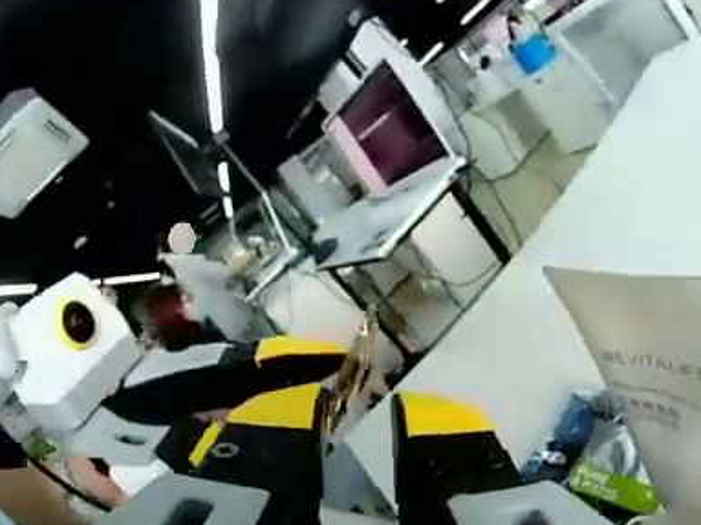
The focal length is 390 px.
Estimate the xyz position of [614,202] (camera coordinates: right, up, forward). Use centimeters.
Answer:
(35.0, 7.0, 42.4)

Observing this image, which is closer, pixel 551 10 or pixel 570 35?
pixel 570 35

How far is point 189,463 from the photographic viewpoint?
122 mm

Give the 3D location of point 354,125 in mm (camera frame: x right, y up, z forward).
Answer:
(8, 308, 833)

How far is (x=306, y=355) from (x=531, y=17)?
5317 millimetres

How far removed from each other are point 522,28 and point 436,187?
15.538 ft

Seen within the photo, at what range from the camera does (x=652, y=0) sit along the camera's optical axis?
643 millimetres

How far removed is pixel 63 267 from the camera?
3.38m

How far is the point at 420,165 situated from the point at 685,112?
0.52 metres

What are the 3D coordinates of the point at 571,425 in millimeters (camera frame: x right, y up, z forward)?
(158, -124, 232)

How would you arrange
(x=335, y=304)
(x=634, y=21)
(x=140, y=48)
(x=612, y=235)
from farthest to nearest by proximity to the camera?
(x=140, y=48), (x=335, y=304), (x=634, y=21), (x=612, y=235)

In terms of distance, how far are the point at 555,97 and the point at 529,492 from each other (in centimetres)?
303.3

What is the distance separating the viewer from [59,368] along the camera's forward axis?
0.14 meters

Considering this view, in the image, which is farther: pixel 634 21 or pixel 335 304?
pixel 335 304

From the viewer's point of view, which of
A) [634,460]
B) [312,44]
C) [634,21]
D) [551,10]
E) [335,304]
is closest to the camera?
[634,460]

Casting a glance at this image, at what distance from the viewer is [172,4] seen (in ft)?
6.29

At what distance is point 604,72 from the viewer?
0.94 m

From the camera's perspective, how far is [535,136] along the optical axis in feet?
10.49

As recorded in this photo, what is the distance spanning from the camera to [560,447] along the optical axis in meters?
0.22

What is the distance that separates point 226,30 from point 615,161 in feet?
3.10

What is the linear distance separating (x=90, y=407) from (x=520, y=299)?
0.44m

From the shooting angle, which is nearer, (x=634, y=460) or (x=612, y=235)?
(x=634, y=460)

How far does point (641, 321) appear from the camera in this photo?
6.7 centimetres
